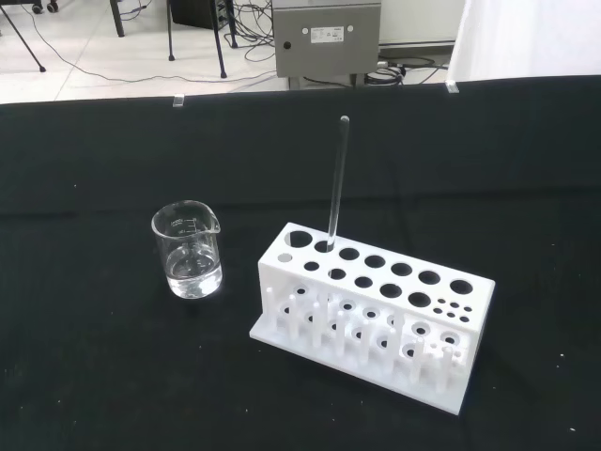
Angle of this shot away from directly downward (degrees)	50°
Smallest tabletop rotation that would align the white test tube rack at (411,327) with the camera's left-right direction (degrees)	26°
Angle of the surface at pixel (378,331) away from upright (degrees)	3°
